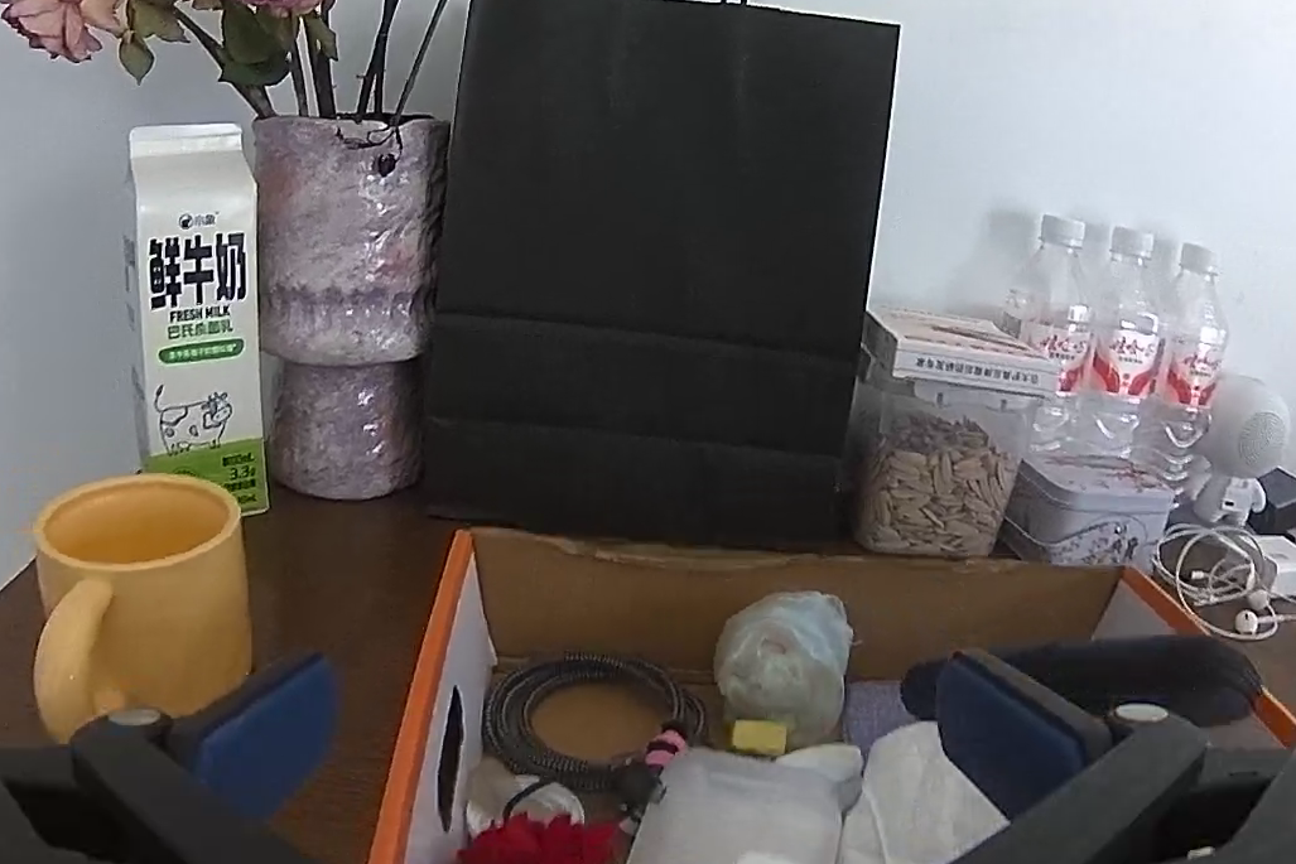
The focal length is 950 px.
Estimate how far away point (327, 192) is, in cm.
50.3
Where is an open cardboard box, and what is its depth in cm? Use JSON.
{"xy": [771, 563], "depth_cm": 40.5}
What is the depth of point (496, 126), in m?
0.514
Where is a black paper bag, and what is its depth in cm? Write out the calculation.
Pixel: (658, 266)
Endpoints: (448, 171), (875, 223)
Size in the image = √((875 - 448)² + (223 - 171)²) = 430 px
True size ≈ 24.7 cm
Distance from the camera = focal length · true size / size in the image = 950 · 24.7 / 430 = 54.6 cm
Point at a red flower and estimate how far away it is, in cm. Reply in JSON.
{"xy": [531, 860], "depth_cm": 24.6}
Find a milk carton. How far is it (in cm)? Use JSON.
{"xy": [193, 317], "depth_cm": 48.2}
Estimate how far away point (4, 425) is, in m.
0.670
